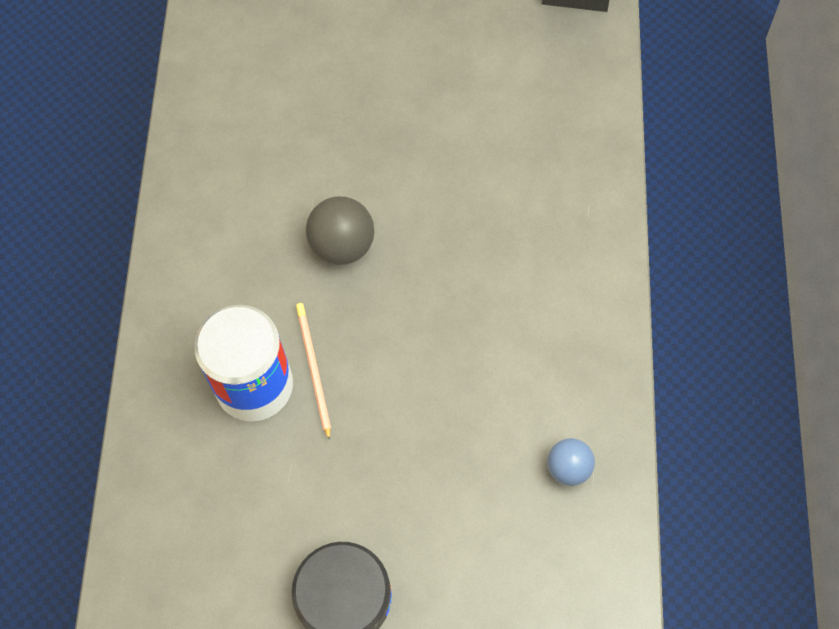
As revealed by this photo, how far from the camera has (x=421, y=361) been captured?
118.3cm

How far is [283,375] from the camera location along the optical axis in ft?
3.672

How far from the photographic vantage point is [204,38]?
1.341 meters

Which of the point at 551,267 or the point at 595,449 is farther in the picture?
the point at 551,267

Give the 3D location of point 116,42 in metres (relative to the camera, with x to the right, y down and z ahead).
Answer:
(-0.507, -0.455, 2.077)

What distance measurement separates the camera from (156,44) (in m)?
2.073

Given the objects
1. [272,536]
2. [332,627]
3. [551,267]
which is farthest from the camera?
[551,267]

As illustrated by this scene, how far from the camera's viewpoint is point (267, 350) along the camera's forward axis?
1.073m

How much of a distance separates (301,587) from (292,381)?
20.3cm

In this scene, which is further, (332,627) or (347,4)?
(347,4)

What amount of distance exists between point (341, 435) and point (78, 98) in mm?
1107

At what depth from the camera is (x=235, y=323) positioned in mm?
1084

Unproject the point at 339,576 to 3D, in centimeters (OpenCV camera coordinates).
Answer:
(-6.9, 22.6, 106.8)

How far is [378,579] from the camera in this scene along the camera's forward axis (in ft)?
3.498

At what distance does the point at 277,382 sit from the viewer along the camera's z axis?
111.1 cm

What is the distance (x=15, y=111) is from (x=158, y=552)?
3.752 feet

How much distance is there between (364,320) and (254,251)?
0.443 feet
